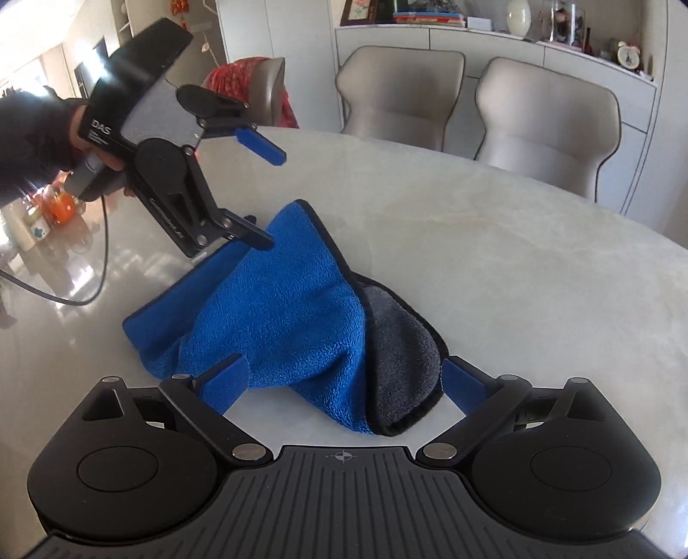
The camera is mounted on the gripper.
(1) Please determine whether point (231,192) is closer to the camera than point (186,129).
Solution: No
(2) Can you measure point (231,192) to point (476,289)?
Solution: 0.363 metres
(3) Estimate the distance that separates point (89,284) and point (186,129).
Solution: 0.303 metres
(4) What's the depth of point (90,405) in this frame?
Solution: 0.064 metres
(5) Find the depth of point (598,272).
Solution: 0.270 metres
